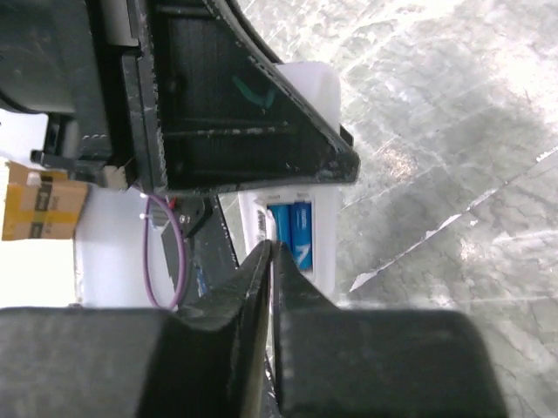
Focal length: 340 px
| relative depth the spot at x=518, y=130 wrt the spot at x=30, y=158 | -5.9 in. |
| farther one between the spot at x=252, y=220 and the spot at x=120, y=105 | The spot at x=252, y=220. |
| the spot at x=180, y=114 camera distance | 4.9 in. |
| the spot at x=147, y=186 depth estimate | 4.9 in. |
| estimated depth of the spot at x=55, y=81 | 4.6 in. |
